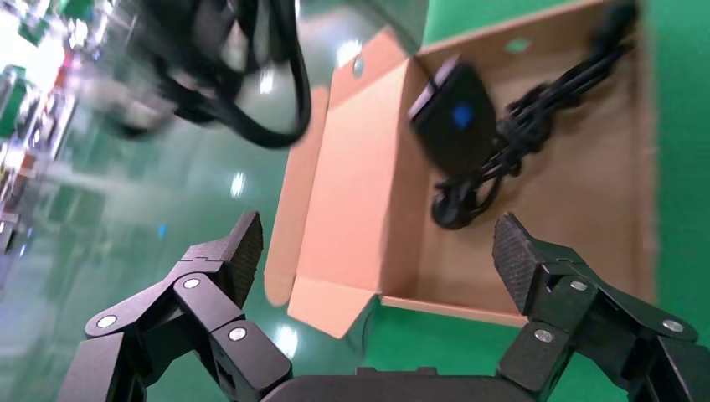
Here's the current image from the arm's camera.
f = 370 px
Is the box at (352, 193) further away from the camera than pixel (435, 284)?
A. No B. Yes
B. Yes
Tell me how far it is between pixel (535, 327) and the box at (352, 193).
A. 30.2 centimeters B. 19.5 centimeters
A. 30.2 centimeters
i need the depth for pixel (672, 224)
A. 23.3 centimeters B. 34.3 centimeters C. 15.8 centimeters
A. 23.3 centimeters
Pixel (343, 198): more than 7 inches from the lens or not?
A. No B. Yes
B. Yes
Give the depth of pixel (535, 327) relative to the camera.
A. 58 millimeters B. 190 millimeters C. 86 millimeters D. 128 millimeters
C. 86 millimeters
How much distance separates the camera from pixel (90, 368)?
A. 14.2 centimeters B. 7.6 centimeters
B. 7.6 centimeters
